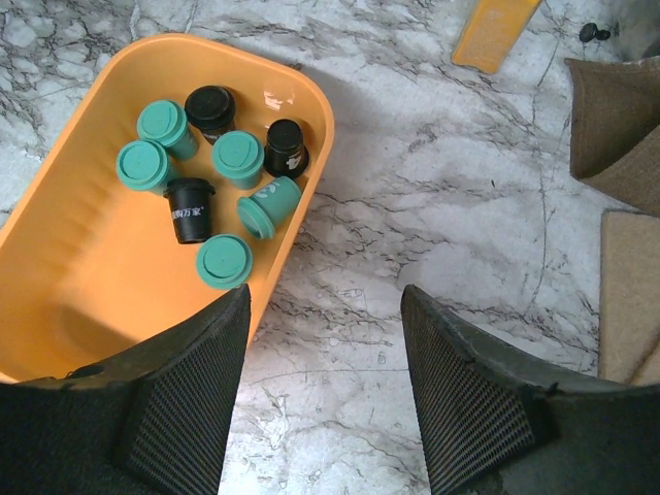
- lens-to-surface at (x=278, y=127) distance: 284 mm
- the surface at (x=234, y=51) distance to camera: 273 mm
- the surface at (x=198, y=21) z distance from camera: 358 mm
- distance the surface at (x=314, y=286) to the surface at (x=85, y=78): 263 mm
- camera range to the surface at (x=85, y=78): 340 mm
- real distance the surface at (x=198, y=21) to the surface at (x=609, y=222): 386 mm
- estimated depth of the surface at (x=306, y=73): 347 mm
